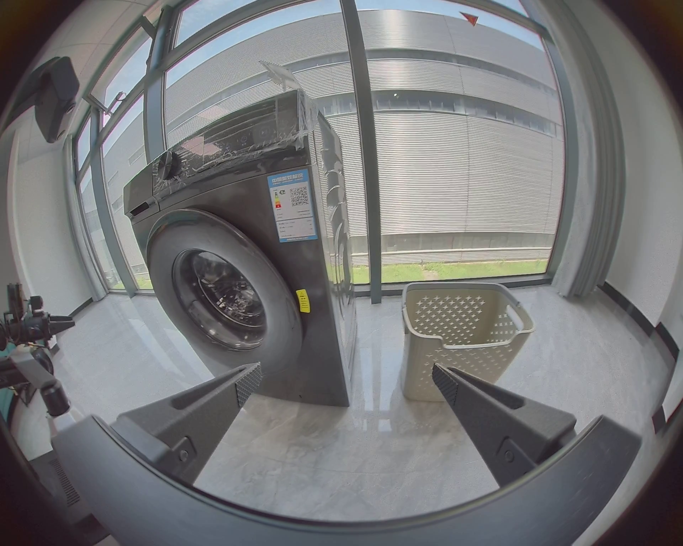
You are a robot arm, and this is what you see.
Question: Can the camera see the basket right now? (yes/no)
Answer: Yes

Question: closer to camera: the spot at pixel [184, 224] or the spot at pixel [422, 430]?
Answer: That would be the spot at pixel [184, 224].

Question: Let me know the depth of the spot at pixel [307, 145].
Answer: I'd estimate 229 millimetres.

